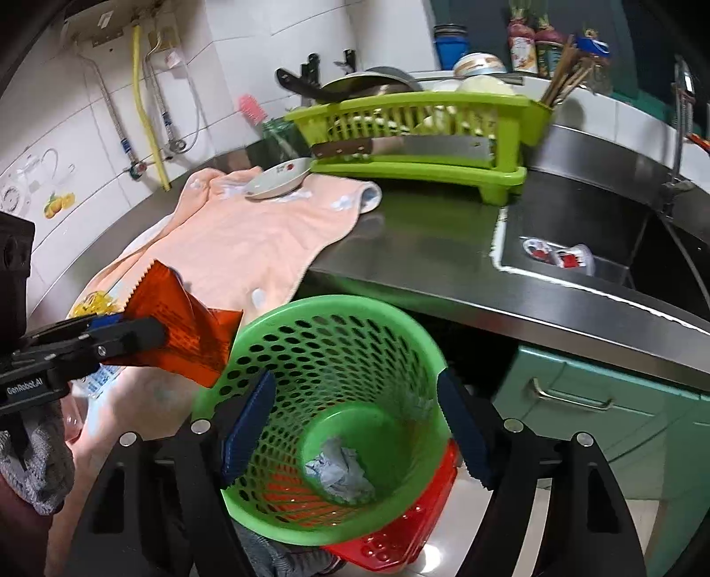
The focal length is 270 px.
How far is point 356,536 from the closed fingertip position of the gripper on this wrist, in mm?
142

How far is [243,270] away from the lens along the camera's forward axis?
360mm

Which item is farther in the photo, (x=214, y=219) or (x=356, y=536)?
(x=214, y=219)

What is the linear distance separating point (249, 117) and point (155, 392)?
719 mm

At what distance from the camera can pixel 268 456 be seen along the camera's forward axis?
333 millimetres

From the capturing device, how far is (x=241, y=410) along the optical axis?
0.09 meters

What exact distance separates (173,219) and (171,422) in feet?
1.84

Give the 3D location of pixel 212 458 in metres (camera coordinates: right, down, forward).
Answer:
(-0.043, 0.047, 0.065)

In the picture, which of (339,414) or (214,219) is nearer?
(339,414)

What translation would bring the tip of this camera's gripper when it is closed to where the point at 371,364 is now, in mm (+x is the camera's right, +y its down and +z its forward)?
(23, 52, 251)

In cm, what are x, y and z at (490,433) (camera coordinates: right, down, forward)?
(4.3, 4.1, 7.1)

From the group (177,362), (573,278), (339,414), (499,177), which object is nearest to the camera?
(177,362)

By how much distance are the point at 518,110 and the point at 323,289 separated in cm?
37.2

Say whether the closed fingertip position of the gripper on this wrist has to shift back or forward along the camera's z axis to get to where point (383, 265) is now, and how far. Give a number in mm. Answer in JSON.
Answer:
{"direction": "forward", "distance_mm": 192}

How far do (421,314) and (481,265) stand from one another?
9.1 centimetres

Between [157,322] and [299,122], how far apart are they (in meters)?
0.47

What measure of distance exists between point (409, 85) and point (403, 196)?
0.23 metres

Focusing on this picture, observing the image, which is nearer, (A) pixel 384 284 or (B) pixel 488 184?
(A) pixel 384 284

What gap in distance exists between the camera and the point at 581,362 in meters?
0.22

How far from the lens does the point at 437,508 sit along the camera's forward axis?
36.1 cm

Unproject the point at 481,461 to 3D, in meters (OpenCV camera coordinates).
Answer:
(0.039, 0.049, 0.066)

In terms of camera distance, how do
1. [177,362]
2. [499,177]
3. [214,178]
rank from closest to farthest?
[177,362] < [499,177] < [214,178]

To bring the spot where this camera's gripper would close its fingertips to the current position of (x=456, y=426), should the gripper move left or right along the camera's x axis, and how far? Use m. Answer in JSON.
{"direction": "right", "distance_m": 0.037}

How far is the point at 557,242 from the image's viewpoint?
530mm

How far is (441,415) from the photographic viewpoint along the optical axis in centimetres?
21.0

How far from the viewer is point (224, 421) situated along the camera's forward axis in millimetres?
79

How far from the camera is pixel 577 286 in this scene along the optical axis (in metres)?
0.23
